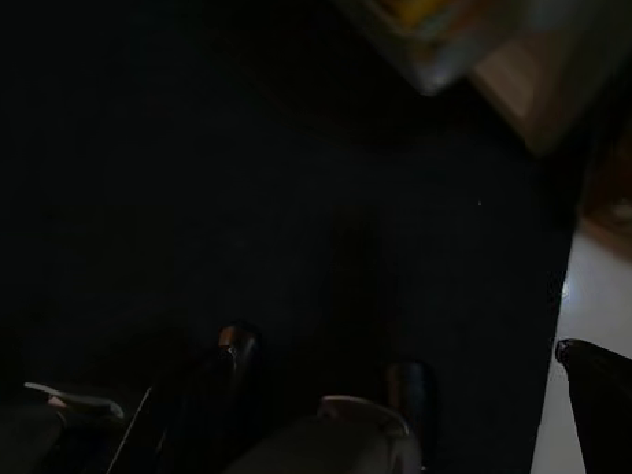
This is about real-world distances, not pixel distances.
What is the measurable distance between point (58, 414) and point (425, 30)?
348mm

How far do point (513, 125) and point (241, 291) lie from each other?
36.7cm

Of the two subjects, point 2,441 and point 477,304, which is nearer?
point 2,441

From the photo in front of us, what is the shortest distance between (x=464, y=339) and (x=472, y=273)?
7.6 centimetres

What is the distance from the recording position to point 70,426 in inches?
15.34

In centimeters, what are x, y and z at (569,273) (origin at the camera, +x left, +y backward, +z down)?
(-28.6, -60.8, 4.1)

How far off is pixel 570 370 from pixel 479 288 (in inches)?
21.41

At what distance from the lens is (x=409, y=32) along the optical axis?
31.3 centimetres

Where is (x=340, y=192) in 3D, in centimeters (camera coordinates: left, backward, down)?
(-3.0, -67.0, -5.3)

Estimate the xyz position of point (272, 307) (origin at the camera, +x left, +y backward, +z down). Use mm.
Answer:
(52, -676, 86)

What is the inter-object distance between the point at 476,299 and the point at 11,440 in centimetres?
46.8

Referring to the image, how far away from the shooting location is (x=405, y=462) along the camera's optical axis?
32.1 centimetres

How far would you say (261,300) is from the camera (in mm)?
679

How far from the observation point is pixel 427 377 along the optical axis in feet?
2.045

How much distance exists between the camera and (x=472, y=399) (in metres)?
0.620

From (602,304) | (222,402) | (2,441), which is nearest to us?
(222,402)

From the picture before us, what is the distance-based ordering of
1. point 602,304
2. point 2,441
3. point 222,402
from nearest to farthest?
point 222,402
point 2,441
point 602,304

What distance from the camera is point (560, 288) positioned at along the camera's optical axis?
609 mm

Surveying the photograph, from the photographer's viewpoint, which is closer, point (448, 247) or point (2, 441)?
point (2, 441)

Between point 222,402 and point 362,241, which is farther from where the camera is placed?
point 362,241

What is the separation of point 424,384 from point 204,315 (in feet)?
0.918

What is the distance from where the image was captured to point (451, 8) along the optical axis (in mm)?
308

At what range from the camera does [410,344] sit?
638mm
